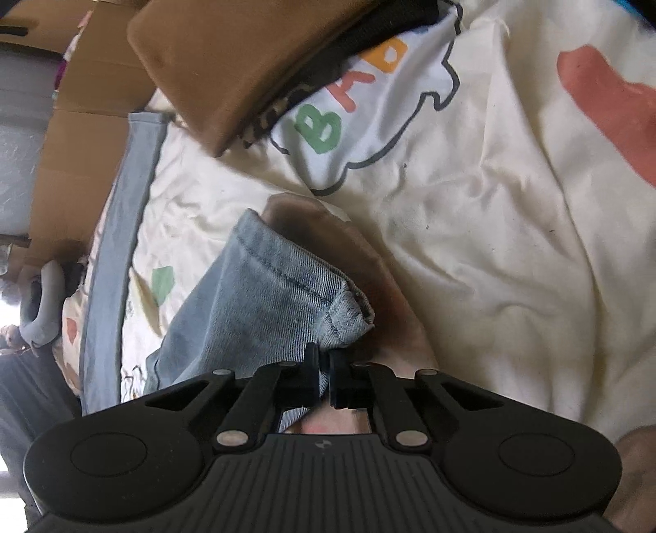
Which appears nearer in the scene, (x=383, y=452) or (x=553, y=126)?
(x=383, y=452)

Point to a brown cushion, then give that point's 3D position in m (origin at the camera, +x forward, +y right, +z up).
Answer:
[246,62], at (0.174, -0.058, 0.158)

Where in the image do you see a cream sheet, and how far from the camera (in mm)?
[512, 246], 124 mm

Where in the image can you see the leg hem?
[287, 279]

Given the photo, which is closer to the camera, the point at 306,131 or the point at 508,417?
the point at 508,417

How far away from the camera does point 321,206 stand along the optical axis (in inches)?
7.09

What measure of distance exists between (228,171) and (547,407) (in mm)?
254

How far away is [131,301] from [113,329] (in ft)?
0.377

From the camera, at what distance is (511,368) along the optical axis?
0.119 metres

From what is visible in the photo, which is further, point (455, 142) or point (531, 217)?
point (455, 142)

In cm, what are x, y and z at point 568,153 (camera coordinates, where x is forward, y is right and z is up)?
(9.8, 11.2, 5.8)

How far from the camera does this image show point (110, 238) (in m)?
0.489

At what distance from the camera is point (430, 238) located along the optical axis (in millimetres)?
155

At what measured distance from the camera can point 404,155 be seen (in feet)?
0.525

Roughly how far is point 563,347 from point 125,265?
53.8cm

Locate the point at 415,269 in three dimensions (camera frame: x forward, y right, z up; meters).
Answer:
(0.158, 0.047, 0.005)

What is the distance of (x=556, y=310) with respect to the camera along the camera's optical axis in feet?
0.349

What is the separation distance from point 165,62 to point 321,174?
19.2 cm

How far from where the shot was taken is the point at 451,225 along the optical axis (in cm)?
14.8

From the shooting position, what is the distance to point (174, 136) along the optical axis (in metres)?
0.336
